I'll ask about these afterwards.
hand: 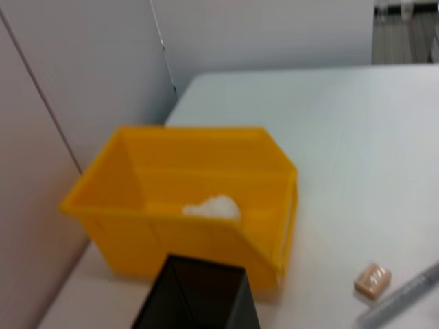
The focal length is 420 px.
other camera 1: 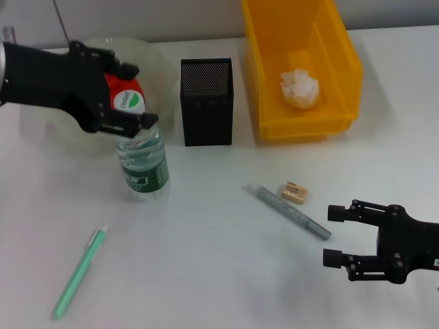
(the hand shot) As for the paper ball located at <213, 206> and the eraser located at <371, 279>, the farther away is the paper ball.
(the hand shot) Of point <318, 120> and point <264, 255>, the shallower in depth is point <264, 255>.
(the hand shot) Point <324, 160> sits 569 mm from the camera.
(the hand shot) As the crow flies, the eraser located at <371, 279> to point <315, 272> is 57 mm.
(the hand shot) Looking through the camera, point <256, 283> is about 414 mm away.
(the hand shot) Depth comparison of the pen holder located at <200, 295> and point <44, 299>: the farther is point <44, 299>.
